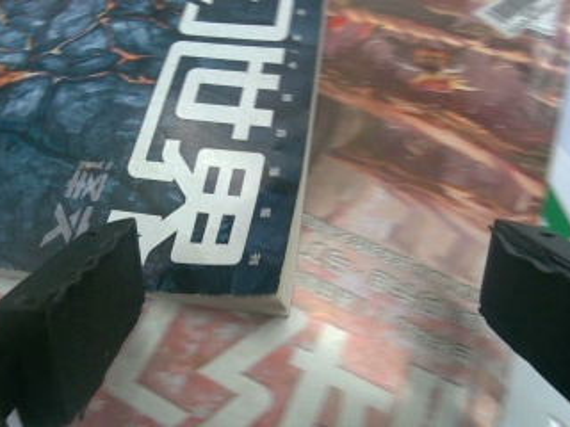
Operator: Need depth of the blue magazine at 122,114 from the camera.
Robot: 4.5 in.
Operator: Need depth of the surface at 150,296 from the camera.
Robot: 4.1 in.
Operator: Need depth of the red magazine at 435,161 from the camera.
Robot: 5.1 in.
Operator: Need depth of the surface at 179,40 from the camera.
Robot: 5.4 in.
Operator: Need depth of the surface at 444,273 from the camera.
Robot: 4.4 in.
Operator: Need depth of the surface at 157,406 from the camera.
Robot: 3.6 in.
